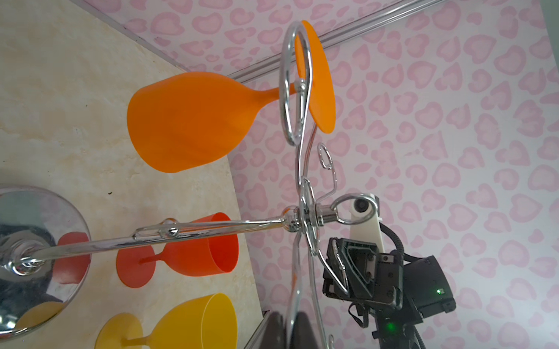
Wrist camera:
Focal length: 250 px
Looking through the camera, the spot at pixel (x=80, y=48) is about 42.8 centimetres away.
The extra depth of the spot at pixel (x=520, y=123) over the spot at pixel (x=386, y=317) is 29.3 centimetres.
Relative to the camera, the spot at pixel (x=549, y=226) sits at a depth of 64.6 centimetres.
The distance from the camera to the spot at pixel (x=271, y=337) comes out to 7.7 centimetres.
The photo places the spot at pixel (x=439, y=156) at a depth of 71.9 centimetres.
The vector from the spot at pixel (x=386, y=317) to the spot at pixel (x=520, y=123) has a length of 65.5 centimetres.
